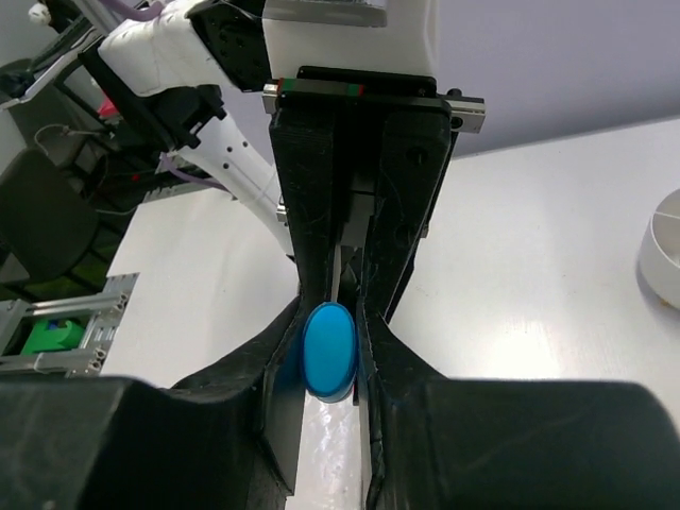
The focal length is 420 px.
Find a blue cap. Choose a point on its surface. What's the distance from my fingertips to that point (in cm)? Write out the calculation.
Where the fingertips would meet: at (332, 305), depth ~ 14.9 cm
Blue cap: at (329, 339), depth ~ 10.1 cm
Ahead = object depth - fingertip depth = 10.1 - 14.9 = -4.8 cm
Right of the fingertips ~ 0.1 cm
Down from the fingertips ~ 0.2 cm
Straight-line distance = sqrt(ahead**2 + right**2 + down**2) = sqrt((-4.8)**2 + 0.1**2 + 0.2**2) = 4.8 cm
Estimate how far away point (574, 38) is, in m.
0.617
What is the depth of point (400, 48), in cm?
14.1
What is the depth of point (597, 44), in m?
0.622
